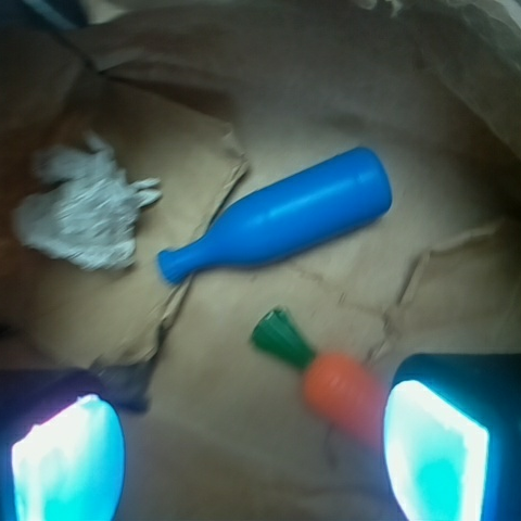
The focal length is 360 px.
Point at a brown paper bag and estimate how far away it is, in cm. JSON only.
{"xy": [228, 98], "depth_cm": 18.3}
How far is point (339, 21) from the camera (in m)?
0.13
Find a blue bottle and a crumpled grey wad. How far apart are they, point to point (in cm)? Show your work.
Blue bottle: pixel (282, 217), depth ≈ 15.7 cm
Crumpled grey wad: pixel (81, 212), depth ≈ 16.1 cm
Gap in the image plane ≈ 9.0 cm
Depth gap = 16.1 − 15.7 = 0.4 cm
Total distance = √(gap in the image plane² + depth gap²) = √(9.0² + 0.4²) = 9.0 cm
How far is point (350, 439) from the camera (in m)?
0.18
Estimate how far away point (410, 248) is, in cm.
17.6
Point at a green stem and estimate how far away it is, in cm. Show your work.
Position in the image: (281, 338)
Edge pixels: (272, 355), (298, 329)
Span in pixels = √((298 − 272)² + (355 − 329)²) = 37 px
Physical span ≈ 1.8 cm
Depth = focal length × physical span ÷ span in pixels = 360 × 1.8 ÷ 37 = 17.5 cm
